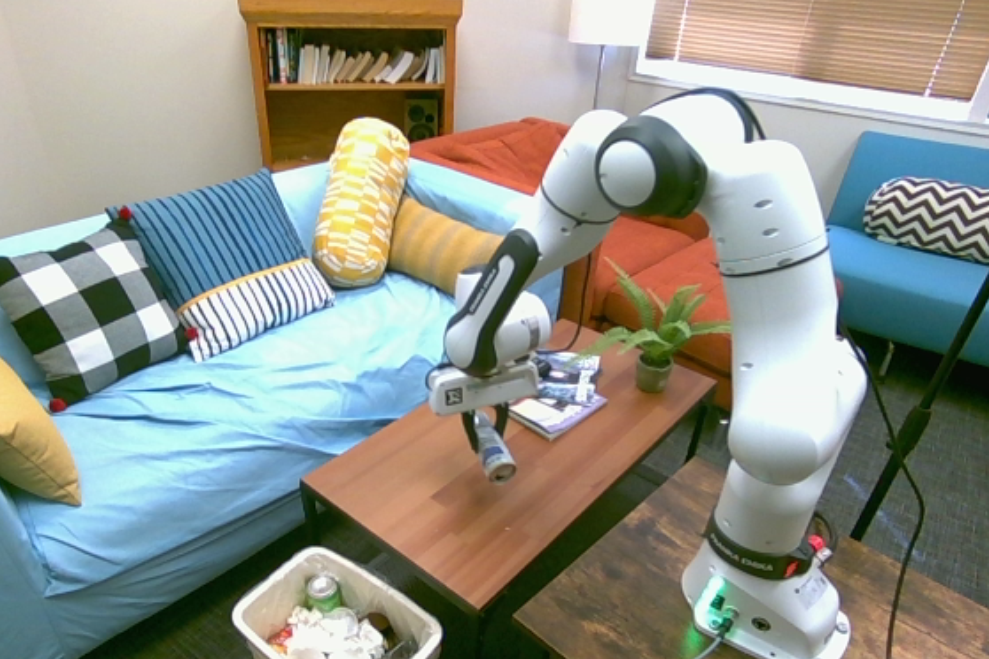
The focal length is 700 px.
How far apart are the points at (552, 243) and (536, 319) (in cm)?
18.1
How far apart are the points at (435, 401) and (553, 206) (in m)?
0.42
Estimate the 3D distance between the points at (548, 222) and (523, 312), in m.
0.19
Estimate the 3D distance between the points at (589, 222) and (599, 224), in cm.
1.5
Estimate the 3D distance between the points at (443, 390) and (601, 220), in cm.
42.0
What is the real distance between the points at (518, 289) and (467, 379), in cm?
29.0
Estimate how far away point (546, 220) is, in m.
0.89
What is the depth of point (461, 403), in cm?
120.8
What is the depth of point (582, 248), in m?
0.91
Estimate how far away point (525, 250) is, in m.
0.90
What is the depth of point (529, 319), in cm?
105.1
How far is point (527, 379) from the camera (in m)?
1.23
